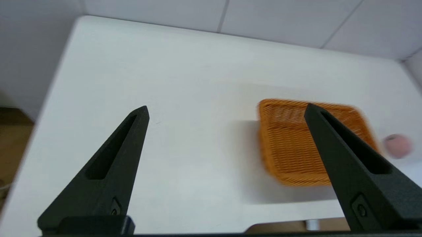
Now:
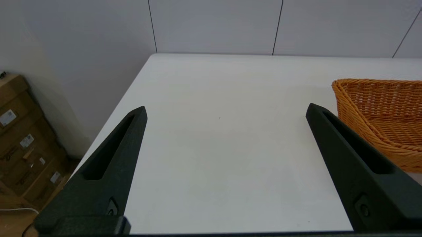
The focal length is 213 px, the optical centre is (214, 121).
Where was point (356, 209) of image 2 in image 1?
on the gripper
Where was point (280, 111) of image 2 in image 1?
[214, 113]
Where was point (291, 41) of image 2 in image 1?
[239, 23]
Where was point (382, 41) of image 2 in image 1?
[319, 35]
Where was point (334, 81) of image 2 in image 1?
[261, 101]
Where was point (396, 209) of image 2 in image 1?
on the gripper
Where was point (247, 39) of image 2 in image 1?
[194, 15]
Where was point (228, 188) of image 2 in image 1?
[160, 199]
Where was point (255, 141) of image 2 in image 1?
[186, 149]
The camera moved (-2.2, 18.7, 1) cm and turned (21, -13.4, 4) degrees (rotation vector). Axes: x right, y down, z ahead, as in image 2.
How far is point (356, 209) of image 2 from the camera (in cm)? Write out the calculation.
In image 1: it moves with the camera, so can't triangulate
Estimated depth ≈ 8.0 cm
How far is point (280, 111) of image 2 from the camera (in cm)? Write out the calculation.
In image 1: (214, 113)
Lens distortion: small
Without the rotation = (214, 113) rotated by (-21, 13.4, -4) degrees = (269, 193)
Disparity in y = 193 − 111 = 82 px
Pixels from centre = 193 − 121 = 72 px
Depth = (focal length × move down − pixels from centre × move ahead) ÷ disparity = (213 × 18.7 − 72 × 1) ÷ 82 = (3983.1 − 72) ÷ 82 = 3911.1 ÷ 82 = 47.7 cm
